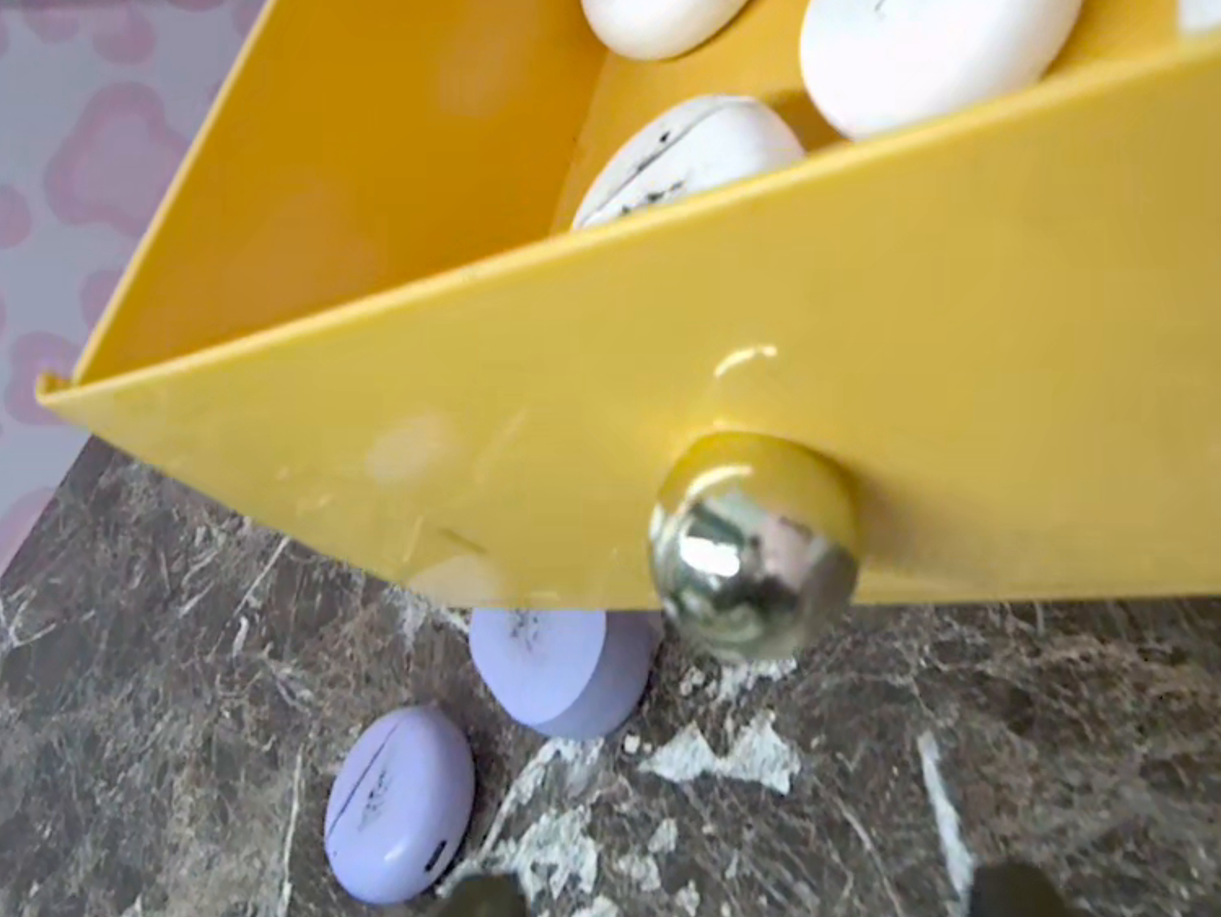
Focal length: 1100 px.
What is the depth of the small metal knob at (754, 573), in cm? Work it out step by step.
Real span ≈ 2.2 cm
Opposite edges: (754, 435), (754, 658)
Span in the image = 658 − 435 = 223 px
Depth = focal length × real span ÷ span in the image = 1100 × 2.2 ÷ 223 = 10.9 cm
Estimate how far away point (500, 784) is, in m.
0.315
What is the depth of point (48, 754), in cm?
48.5
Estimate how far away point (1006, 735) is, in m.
0.233
